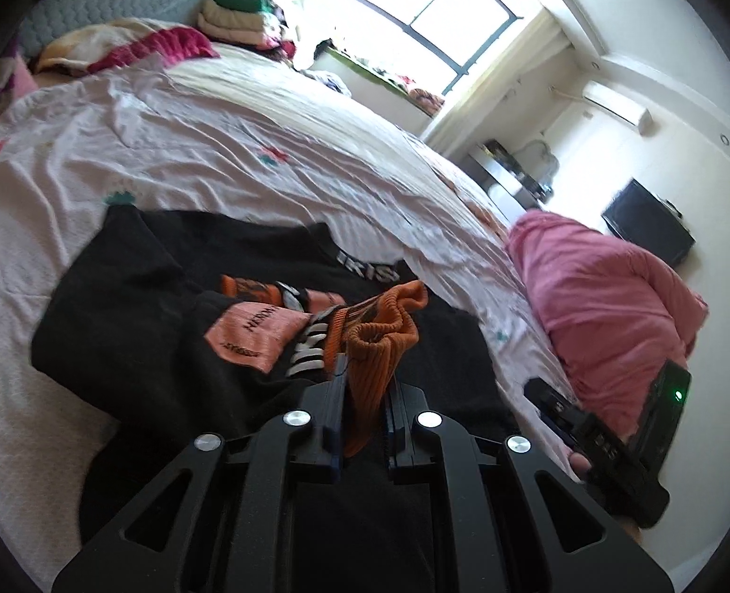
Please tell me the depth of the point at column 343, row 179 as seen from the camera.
Maybe 51 centimetres.
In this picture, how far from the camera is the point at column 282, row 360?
The camera is 18 centimetres from the point at column 282, row 360.
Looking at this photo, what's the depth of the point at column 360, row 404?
9 centimetres or so.
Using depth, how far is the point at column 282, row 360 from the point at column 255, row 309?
Somewhere around 4 centimetres.
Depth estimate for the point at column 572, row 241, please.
Depth: 65 centimetres.
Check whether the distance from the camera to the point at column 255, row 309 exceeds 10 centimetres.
yes
